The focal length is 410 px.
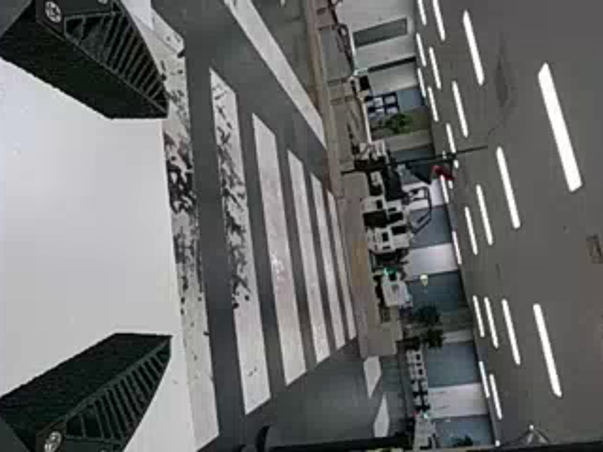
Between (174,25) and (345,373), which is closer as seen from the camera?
(174,25)

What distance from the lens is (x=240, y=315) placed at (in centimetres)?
257.4

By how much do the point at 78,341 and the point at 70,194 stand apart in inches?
6.65

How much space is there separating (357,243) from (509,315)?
3.35 meters

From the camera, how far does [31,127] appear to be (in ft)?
1.49

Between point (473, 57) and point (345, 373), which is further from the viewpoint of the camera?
point (473, 57)

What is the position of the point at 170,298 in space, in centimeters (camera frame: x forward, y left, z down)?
(63.8, 20.0, 11.1)

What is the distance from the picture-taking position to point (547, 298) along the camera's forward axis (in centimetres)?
518.0

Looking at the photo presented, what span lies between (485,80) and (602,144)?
359.7 centimetres

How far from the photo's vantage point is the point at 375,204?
30.113 ft

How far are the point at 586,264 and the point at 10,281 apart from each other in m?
4.51

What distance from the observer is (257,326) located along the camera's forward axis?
279.3 centimetres

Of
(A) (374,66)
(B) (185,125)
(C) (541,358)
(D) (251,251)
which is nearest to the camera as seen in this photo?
(B) (185,125)

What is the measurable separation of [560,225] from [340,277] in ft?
9.40

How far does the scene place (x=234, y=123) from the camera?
3063mm

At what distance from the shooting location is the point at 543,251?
500.0cm

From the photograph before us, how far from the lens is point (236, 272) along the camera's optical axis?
262.9cm

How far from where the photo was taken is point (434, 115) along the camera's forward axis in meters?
12.92

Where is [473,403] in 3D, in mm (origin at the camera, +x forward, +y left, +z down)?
(12848, -5542, 5729)

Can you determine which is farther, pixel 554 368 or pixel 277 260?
pixel 554 368

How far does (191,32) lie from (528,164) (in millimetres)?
4246

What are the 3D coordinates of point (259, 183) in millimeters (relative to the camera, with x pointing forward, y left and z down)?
(3334, 339, -344)

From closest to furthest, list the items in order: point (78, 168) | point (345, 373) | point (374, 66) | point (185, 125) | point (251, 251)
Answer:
point (78, 168)
point (185, 125)
point (251, 251)
point (345, 373)
point (374, 66)
